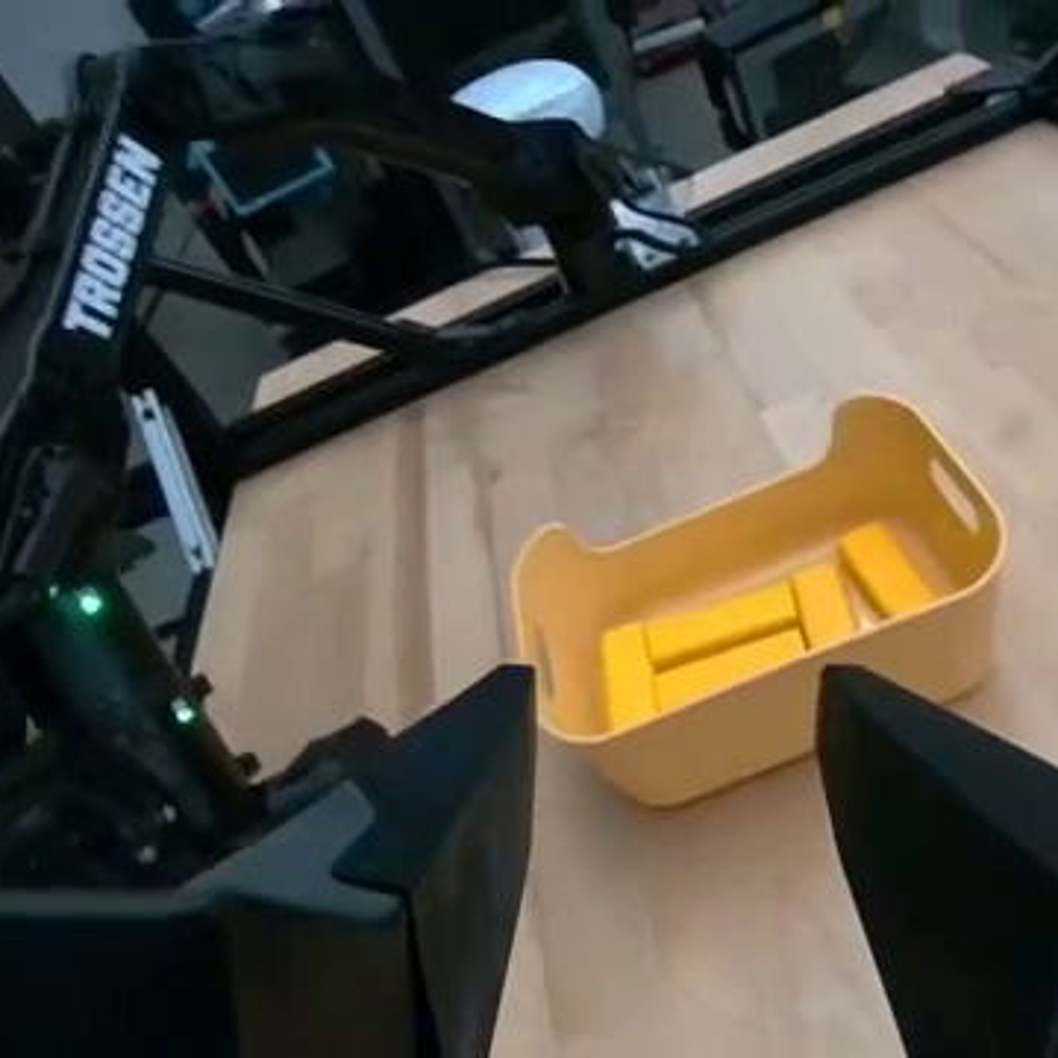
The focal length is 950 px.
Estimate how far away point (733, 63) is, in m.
2.195
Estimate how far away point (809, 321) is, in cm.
64.9
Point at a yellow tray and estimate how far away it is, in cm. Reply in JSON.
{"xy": [889, 480], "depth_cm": 46.0}
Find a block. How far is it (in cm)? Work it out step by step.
Pixel: (697, 633)
Edge pixels: (651, 647), (795, 605)
Size in the image = sqrt((795 - 651)**2 + (647 - 605)**2) = 150 px
Actual size ~ 7.3 cm
Depth = focal length * actual size / size in the image = 950 * 7.3 / 150 = 46.2 cm
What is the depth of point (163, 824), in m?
0.364
